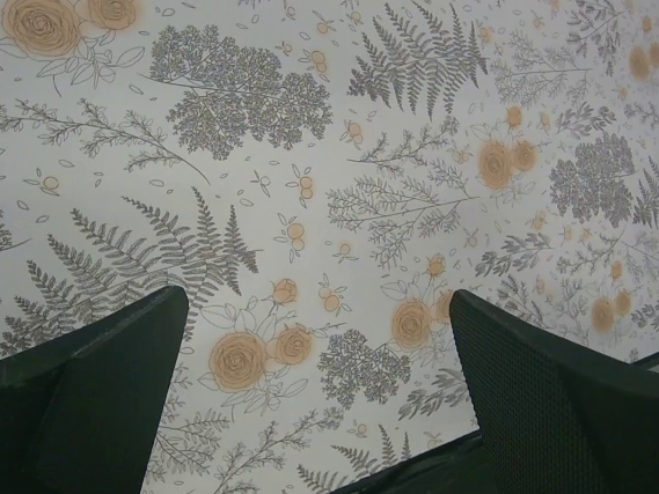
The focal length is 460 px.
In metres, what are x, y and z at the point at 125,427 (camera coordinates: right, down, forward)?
(-0.048, 0.043, 0.106)

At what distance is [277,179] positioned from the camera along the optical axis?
12.69 inches

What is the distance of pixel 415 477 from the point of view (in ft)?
1.232

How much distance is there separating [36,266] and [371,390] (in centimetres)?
24.6

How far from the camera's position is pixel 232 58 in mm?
308

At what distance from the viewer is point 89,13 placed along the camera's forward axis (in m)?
0.267

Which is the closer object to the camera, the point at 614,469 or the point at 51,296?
the point at 614,469

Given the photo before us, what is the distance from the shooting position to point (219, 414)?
30.0cm

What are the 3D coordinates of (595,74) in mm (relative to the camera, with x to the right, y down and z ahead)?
(293, -190, 500)

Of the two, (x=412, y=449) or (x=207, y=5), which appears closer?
(x=207, y=5)

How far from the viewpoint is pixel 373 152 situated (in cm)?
36.0

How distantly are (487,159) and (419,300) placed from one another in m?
0.149

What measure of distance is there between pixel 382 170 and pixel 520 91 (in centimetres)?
18.6

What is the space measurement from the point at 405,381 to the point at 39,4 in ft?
1.178

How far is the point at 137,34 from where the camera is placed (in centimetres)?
27.9

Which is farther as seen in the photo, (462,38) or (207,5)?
(462,38)

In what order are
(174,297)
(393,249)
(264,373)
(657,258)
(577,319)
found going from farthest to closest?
(657,258) → (577,319) → (393,249) → (264,373) → (174,297)

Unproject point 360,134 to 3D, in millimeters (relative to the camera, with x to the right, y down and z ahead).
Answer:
(24, -88, 355)

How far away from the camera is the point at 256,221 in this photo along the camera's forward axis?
1.031 ft

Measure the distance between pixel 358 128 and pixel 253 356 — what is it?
18.9 centimetres

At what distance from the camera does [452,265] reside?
39.7 cm

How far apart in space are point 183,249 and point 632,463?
267 mm

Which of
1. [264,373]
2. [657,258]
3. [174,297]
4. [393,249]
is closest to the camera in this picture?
[174,297]
